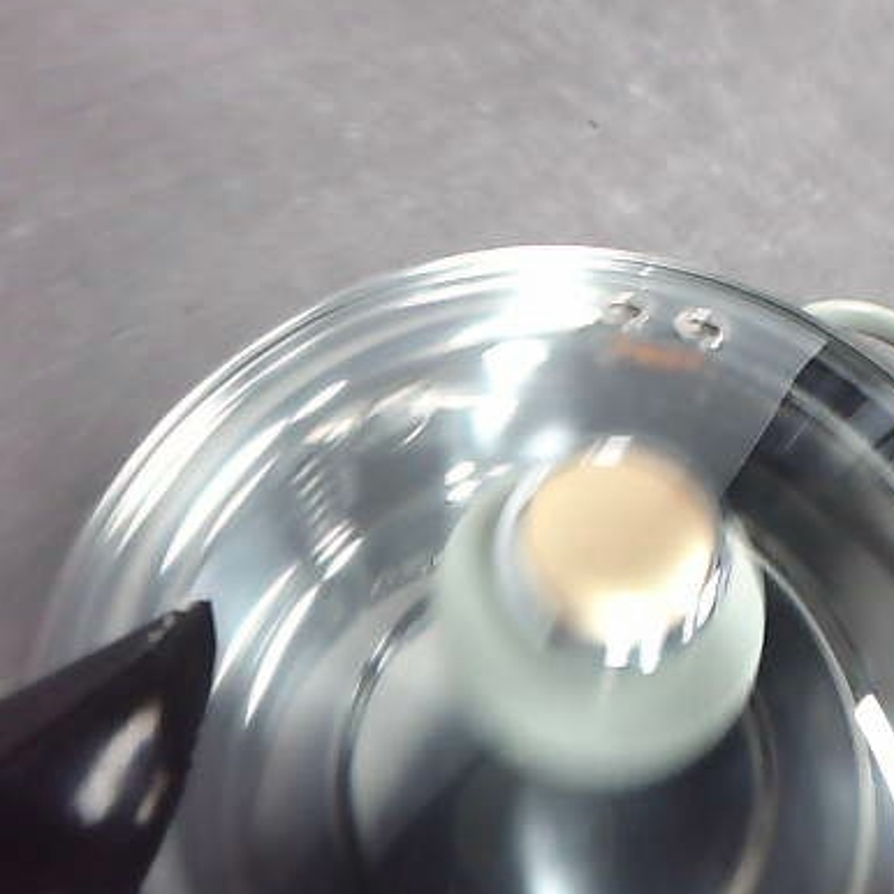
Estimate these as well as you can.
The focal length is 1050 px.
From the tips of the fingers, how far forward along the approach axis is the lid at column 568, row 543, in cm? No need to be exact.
~7 centimetres
